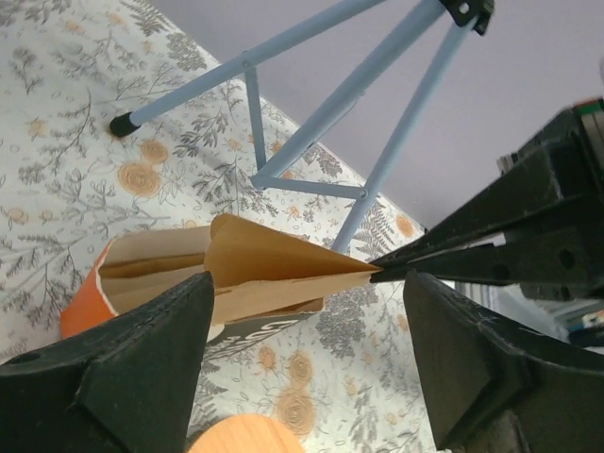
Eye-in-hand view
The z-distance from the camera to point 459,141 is 25.2 in.
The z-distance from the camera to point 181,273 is 10.2 in.
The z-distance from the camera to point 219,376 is 13.7 in.
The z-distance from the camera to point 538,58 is 20.9 in.
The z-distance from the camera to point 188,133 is 18.1 in.
